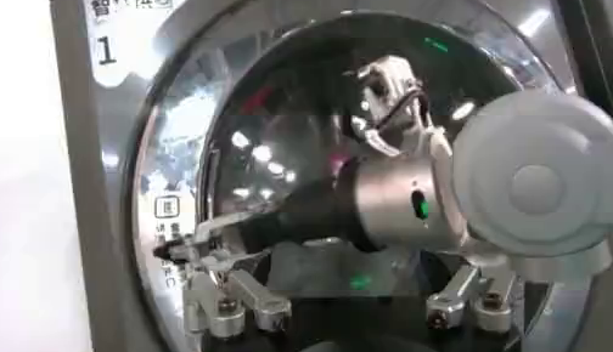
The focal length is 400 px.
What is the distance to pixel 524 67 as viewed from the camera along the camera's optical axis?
0.497 m

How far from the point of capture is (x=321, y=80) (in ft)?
1.586

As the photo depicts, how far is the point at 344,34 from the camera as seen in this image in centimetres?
47.5

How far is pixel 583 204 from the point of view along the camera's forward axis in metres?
0.180

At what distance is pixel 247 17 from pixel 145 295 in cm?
32.0

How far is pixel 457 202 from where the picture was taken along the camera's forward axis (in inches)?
8.44

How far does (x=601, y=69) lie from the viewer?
553mm

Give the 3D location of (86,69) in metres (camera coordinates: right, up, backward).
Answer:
(-0.242, 0.118, -0.455)

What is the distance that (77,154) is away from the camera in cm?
45.3

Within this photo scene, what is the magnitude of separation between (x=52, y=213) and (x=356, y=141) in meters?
0.347

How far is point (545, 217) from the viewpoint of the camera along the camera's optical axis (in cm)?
19.0

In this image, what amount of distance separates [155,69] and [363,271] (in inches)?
12.79

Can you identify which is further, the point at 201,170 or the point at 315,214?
the point at 201,170

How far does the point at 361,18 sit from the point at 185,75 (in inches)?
8.41

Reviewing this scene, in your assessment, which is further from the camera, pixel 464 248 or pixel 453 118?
pixel 453 118

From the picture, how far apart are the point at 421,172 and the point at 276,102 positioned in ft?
0.899

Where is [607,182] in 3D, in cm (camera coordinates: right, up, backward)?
(13.9, -0.3, -17.6)

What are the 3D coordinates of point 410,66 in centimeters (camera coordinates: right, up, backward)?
(13.3, 14.1, -50.2)

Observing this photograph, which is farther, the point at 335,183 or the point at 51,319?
the point at 51,319

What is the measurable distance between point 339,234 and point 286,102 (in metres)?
0.239

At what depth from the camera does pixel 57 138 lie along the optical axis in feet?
1.512
